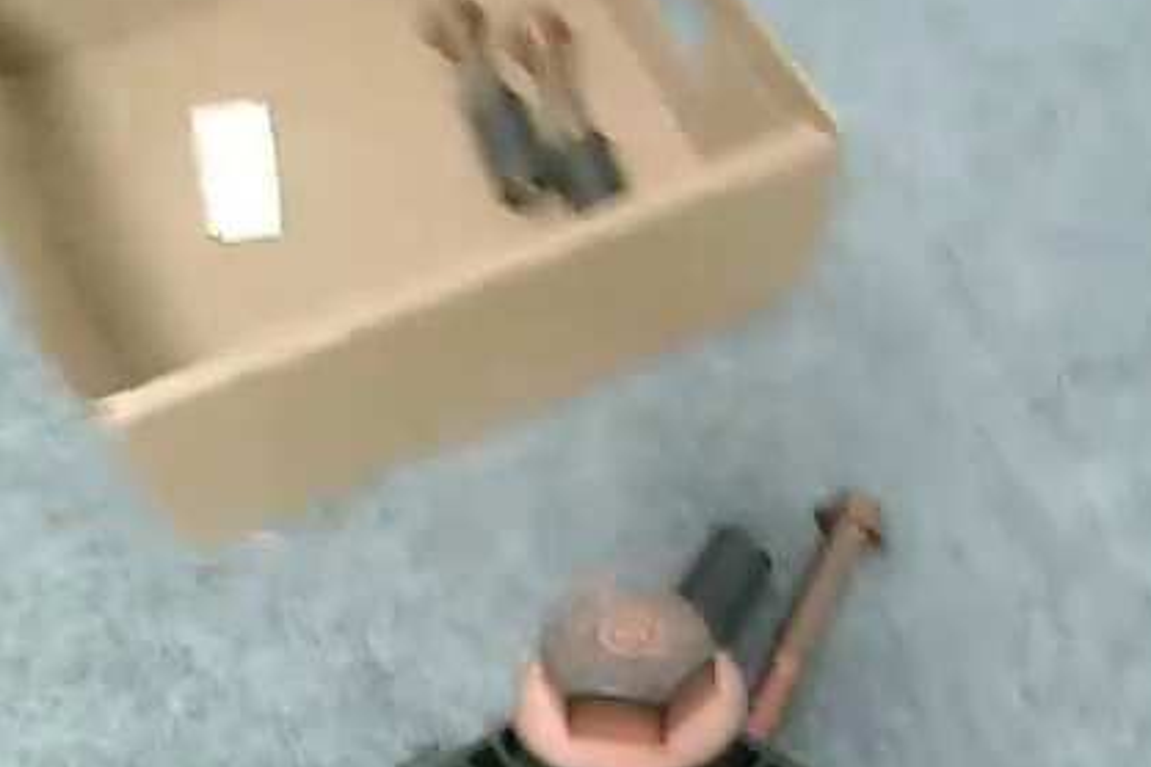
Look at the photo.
Which horizontal direction in the frame leads the copper bolt near <627, 669> to the small white label?
left
How does the cardboard box near <459, 365> compare with the copper bolt near <627, 669> in distance from the camera? Answer closer or farther.
farther
To bring the cardboard box near <459, 365> over to the small white label, does the robot need to move it down or up in the image?
up
When the loose bolt near <807, 622> is moved over to the copper bolt near <627, 669>, does it end up farther from the camera or closer to it?
closer
